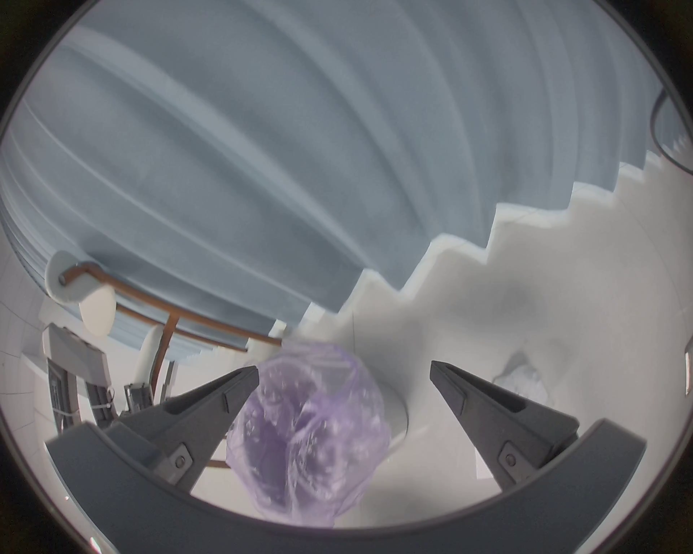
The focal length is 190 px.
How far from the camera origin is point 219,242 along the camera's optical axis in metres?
0.29

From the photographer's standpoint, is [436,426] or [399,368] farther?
[399,368]

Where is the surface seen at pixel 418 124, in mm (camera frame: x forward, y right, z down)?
(193, 97, -201)

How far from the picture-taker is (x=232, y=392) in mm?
64

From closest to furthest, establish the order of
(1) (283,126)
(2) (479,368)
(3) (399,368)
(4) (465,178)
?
(1) (283,126)
(4) (465,178)
(2) (479,368)
(3) (399,368)

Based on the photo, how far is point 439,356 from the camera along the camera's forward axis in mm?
336

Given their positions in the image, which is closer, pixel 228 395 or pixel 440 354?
pixel 228 395

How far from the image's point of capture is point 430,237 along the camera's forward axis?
0.42 meters

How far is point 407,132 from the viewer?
22.0 centimetres

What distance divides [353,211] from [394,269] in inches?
6.37

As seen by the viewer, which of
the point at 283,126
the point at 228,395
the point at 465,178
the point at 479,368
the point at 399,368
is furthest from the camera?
the point at 399,368

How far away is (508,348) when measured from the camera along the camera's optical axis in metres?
0.25

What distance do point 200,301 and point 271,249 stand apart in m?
0.39

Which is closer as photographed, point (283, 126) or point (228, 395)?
point (228, 395)

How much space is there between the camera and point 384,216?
12.18 inches

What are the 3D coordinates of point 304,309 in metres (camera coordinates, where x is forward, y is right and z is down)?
(0.600, -0.133, 0.105)

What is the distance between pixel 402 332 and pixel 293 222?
0.34 m

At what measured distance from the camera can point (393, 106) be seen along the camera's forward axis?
7.51 inches

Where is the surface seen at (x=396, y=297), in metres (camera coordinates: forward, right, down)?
(0.464, 0.132, 0.051)

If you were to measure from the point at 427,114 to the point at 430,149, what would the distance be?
5.7 cm

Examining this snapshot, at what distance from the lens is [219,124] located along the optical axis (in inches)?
5.33

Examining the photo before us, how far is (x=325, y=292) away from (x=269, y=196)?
0.836 feet

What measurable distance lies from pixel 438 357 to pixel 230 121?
0.49 m
